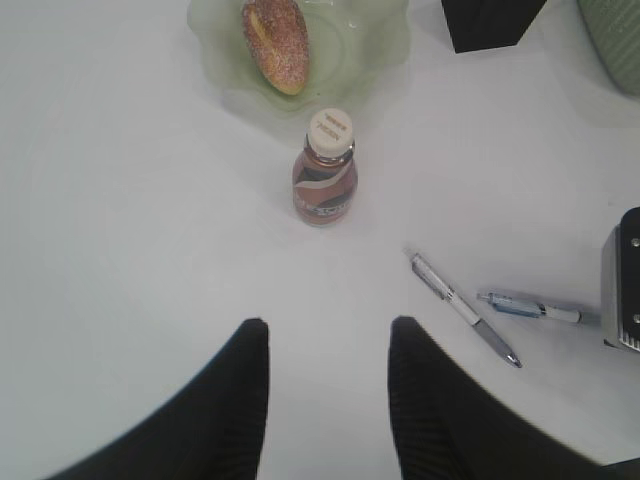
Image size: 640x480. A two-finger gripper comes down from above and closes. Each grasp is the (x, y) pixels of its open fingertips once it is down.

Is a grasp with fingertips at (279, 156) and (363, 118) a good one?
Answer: Yes

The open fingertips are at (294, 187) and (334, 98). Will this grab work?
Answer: Yes

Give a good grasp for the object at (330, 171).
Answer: [[288, 151], [367, 162]]

